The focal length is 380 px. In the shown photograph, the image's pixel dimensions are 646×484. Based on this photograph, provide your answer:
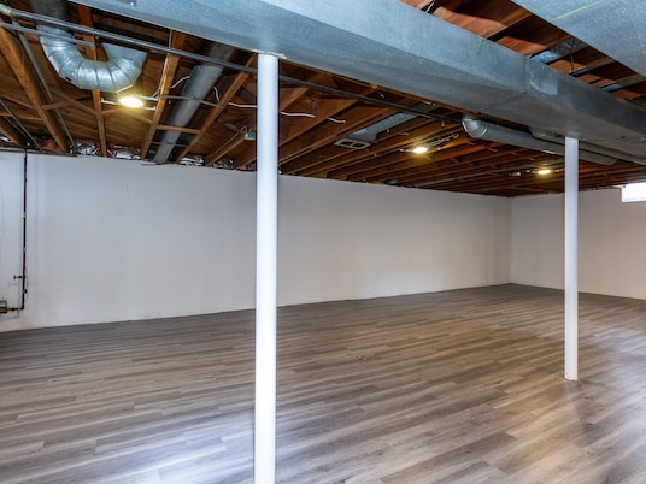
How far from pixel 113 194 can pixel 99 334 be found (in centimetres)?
201

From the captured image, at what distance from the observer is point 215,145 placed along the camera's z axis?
18.0 feet

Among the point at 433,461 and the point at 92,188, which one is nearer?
the point at 433,461

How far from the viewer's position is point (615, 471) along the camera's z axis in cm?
190

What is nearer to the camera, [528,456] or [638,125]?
[528,456]

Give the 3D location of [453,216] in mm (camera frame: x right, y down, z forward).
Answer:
(3198, -630, 9076)

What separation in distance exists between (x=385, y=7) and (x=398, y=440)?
7.61 ft

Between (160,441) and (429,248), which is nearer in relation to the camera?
(160,441)

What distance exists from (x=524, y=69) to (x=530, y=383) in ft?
8.21

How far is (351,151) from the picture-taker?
5.11m

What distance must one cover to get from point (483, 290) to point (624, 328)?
12.3 ft

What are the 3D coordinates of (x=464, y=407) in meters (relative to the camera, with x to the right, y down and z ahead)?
(1.04, 1.21, 2.71)

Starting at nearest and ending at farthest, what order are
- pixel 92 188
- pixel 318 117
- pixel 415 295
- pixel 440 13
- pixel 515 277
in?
pixel 440 13
pixel 318 117
pixel 92 188
pixel 415 295
pixel 515 277

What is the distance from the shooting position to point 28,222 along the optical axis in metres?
5.26

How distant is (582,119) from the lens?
258 cm

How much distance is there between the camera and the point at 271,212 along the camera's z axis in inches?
71.0

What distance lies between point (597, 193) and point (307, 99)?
7.68m

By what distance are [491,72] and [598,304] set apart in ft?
22.4

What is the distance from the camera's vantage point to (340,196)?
24.8 feet

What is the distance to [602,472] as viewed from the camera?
1898 millimetres

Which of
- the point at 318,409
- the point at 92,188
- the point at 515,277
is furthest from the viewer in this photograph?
the point at 515,277

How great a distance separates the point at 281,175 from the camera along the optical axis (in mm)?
6834

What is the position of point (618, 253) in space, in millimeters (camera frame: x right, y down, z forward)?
(6343, 245, 7741)
